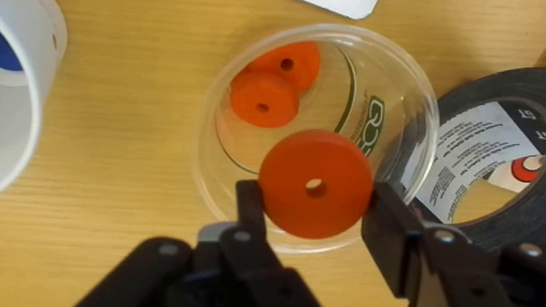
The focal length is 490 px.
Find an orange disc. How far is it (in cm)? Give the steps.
Position in the image: (313, 172)
Edges: (303, 131), (329, 237)
Size in the image = sqrt((329 - 303)**2 + (237 - 131)**2) = 109 px
Real size ~ 3.7 cm
Depth = focal length * real size / size in the image = 490 * 3.7 / 109 = 16.6 cm
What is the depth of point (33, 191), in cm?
31.0
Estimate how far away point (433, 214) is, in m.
0.288
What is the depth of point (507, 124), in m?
0.273
